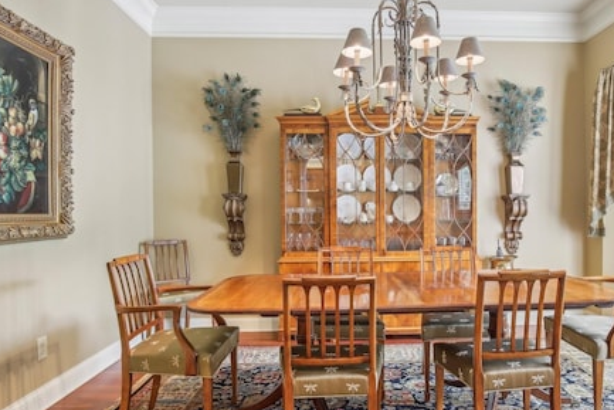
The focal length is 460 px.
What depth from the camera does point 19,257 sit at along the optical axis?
8.73 feet

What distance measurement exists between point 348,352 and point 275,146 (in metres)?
2.52

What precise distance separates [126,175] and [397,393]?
105 inches

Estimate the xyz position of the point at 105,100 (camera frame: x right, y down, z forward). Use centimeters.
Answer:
(-147, -78, 356)

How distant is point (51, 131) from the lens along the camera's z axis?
2.89m

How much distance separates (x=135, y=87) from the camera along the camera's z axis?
4057mm

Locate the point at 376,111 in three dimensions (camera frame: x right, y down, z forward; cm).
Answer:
(60, -80, 385)

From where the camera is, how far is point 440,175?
4018mm

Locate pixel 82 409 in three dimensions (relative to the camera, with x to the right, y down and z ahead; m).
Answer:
(-1.28, 1.18, 2.86)

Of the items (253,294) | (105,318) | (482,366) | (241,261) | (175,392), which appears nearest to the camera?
(482,366)

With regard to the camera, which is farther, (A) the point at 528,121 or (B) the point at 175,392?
(A) the point at 528,121

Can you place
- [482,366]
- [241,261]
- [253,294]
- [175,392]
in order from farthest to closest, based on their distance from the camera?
[241,261] > [175,392] > [253,294] > [482,366]

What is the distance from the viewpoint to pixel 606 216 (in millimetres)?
3824

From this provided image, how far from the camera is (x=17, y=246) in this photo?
265 cm

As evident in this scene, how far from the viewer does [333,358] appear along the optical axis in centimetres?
197

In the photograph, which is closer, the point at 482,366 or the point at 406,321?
the point at 482,366

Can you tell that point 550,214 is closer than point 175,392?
No

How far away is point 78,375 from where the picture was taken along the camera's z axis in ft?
10.5

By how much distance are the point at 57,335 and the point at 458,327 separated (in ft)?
7.98

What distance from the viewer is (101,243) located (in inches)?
137

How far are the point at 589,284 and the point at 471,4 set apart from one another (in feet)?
8.55

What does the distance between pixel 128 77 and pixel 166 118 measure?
539 millimetres

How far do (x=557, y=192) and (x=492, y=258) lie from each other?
3.34 feet
